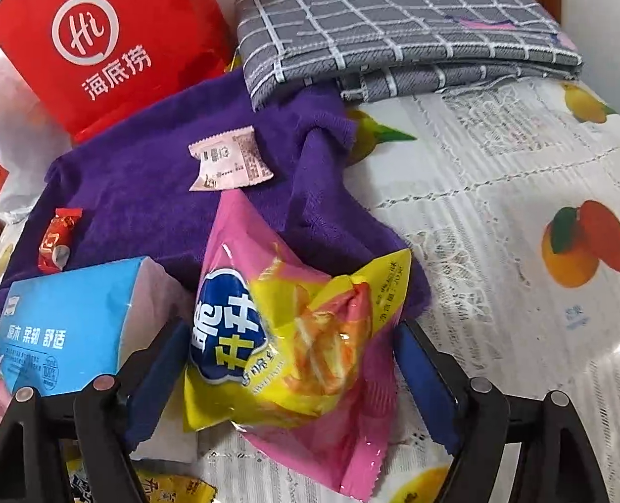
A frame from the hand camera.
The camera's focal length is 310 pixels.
Of the purple towel at <138, 191> and point <397, 471>, which one is farther from the camera?
Answer:
purple towel at <138, 191>
Please tell me the depth of point <419, 20> as seen from the camera. Give it in centimetres. No need to be exact.
Answer:
19
What's the range from the camera to point <328, 33>? Give it in centimetres. No need to be exact.
Answer:
20
Kindly provide the distance between point <145, 452> and the purple towel at <138, 191>. Give it in centimetres. No need to be exact.
Answer:
22
